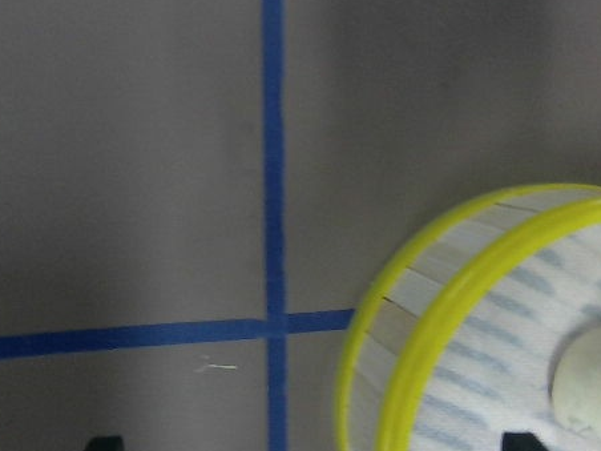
pixel column 25, row 20 depth value: 9.6 inches
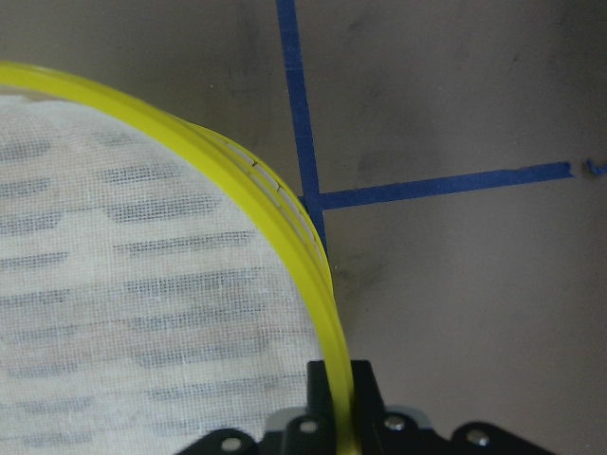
pixel column 533, row 425 depth value: 11.5 inches
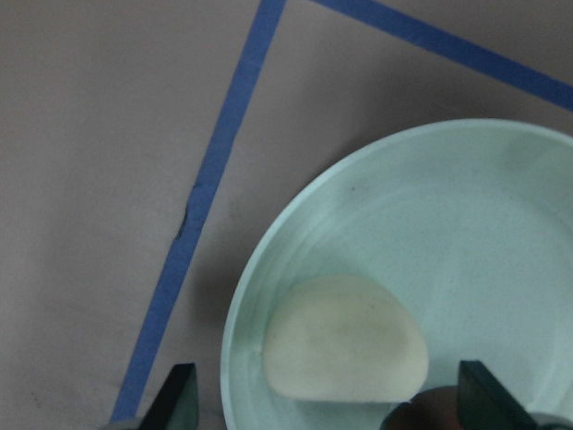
pixel column 274, row 49 depth value: 7.1 inches
